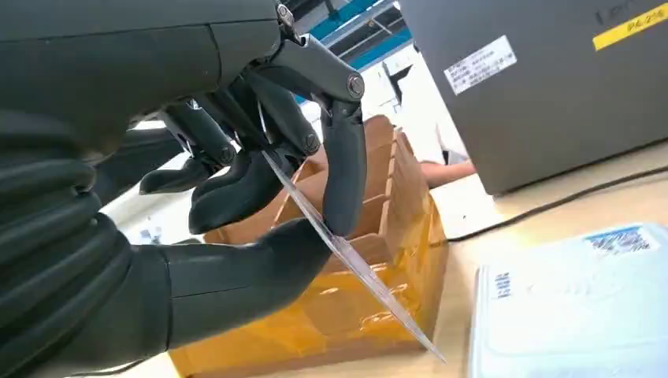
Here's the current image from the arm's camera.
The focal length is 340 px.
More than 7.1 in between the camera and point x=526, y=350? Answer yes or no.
no
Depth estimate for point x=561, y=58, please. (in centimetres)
about 32.4 cm
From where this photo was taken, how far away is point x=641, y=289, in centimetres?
about 11.7 cm
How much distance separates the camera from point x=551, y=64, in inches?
about 12.9 in
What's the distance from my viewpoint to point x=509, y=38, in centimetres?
about 32.9 cm
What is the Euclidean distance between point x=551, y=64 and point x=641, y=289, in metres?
about 0.283 m
